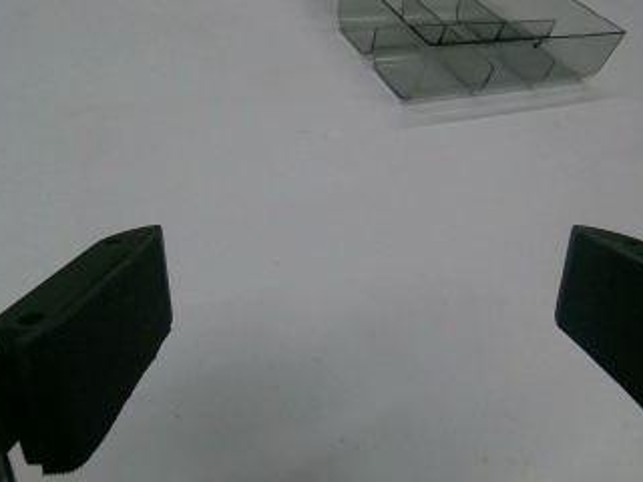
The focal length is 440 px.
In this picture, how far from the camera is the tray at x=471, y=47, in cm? Looks like 27.6 centimeters.
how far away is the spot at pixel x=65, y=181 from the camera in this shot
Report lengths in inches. Looks like 8.1 inches.
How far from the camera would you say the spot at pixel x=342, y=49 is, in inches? Maybe 12.8 inches.
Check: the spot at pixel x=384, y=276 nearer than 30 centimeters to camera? yes
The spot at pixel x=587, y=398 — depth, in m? That's 0.172 meters.
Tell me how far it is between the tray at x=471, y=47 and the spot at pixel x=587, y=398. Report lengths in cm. Just about 21.6 centimeters.
